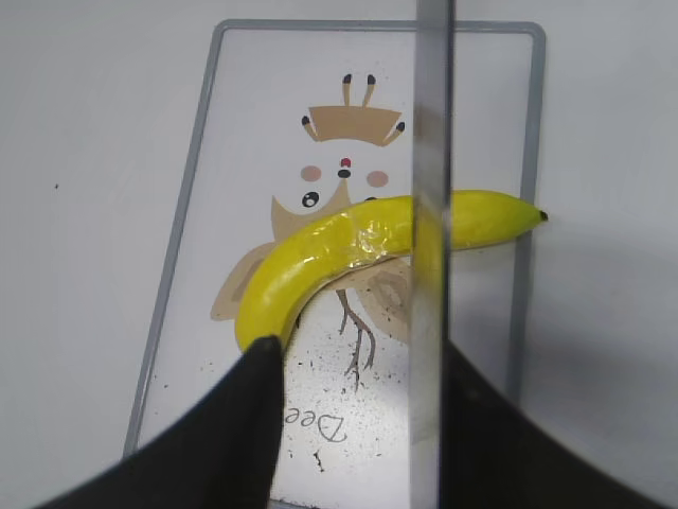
[INFO] the banana along-axis distance ahead of gripper: 6 in
[INFO] left or right from the gripper to the banana: right
